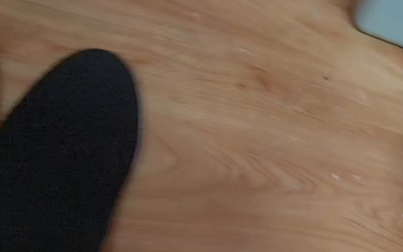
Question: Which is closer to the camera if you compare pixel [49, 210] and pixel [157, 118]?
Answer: Should be pixel [49, 210].

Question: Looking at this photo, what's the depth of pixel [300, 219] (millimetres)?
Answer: About 219 mm from the camera.

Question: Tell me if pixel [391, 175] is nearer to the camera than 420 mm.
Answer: Yes.

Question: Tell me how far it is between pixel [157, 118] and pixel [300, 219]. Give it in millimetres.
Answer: It's about 122 mm.

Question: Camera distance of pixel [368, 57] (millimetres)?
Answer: 293 mm from the camera.

